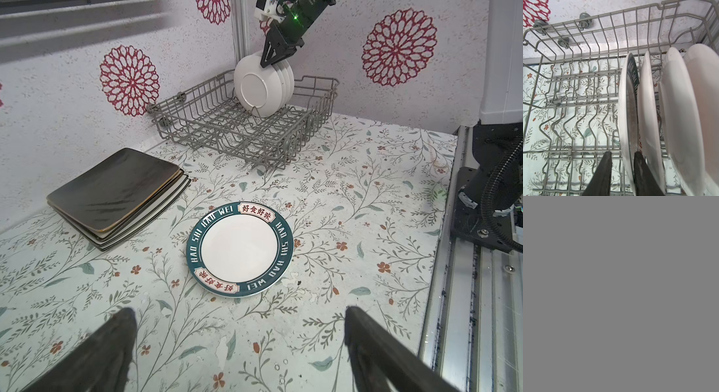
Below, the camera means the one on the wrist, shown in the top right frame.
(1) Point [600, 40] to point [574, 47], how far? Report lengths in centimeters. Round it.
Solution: 9 centimeters.
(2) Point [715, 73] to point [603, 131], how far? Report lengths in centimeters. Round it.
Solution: 23 centimeters.
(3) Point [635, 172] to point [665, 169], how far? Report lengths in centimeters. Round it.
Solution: 18 centimeters.
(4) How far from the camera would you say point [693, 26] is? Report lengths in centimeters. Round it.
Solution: 27 centimeters.
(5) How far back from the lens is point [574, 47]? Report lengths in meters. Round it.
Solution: 0.34 meters.
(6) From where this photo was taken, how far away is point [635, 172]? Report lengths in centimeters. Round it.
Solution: 8 centimeters.
